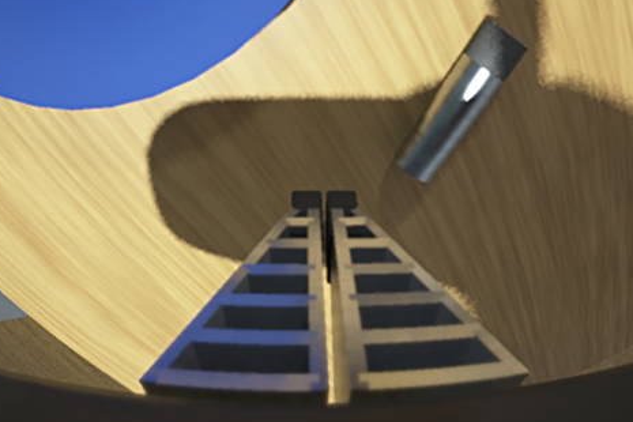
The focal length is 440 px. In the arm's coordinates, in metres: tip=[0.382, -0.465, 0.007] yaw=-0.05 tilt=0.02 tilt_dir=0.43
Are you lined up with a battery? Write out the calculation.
Battery: pixel (459, 101)
Going straight down, the gripper lands at: (319, 174)
Offset right in the image: about 0.037 m
Offset up in the image: about 0.032 m
Image right, in the arm's axes = (cos(yaw), sin(yaw)) = (cos(-0.05), sin(-0.05)) = (0.999, -0.050)
Image up, in the arm's axes = (-sin(yaw), cos(yaw)) = (0.050, 0.999)
Move = offset right * image right + offset up * image up = 0.037 * (0.999, -0.050) + 0.032 * (0.050, 0.999) = (0.039, 0.030) m
New position = tip + move = (0.382, -0.465) + (0.039, 0.030) = (0.421, -0.435) m
Distance to move = sqrt(0.039^2 + 0.030^2) = 0.049 m
Lined up (within 0.02 m)? 0.049 >= 0.02, so no
